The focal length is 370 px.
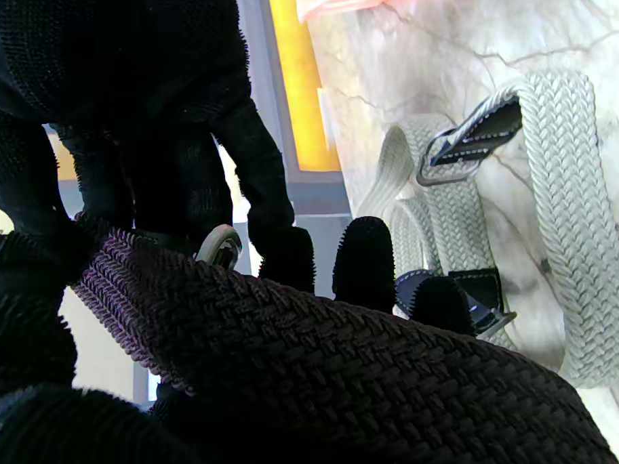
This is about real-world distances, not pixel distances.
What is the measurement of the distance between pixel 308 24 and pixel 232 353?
28.14 inches

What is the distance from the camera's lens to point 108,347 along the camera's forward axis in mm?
387

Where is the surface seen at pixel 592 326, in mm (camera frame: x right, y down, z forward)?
(106, 36, 154)

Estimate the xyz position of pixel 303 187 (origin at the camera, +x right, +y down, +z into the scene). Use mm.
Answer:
(-11, -64, 550)

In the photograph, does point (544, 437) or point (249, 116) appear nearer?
point (544, 437)

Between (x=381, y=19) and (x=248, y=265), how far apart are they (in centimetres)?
30.2

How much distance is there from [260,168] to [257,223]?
26mm

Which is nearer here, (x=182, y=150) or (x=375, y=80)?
(x=182, y=150)

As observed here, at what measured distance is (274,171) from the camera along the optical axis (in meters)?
0.170

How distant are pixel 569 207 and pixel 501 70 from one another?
99 mm

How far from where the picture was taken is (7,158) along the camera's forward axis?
0.107 m

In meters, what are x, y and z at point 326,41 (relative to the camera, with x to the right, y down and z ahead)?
(0.022, -0.283, 0.571)

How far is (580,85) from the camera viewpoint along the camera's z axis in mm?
171

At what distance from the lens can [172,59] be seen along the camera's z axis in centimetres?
12.7

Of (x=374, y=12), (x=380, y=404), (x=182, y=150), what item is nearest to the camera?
(x=380, y=404)

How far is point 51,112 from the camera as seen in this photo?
0.112 m

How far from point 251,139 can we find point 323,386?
4.53 inches

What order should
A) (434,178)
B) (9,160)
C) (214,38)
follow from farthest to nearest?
(434,178) > (214,38) > (9,160)

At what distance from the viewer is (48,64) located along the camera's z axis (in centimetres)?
10.1

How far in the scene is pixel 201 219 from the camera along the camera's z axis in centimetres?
15.4

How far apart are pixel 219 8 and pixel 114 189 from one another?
8.9 centimetres

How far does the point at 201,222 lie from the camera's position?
0.153 m

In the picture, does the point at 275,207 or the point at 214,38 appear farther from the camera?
the point at 275,207
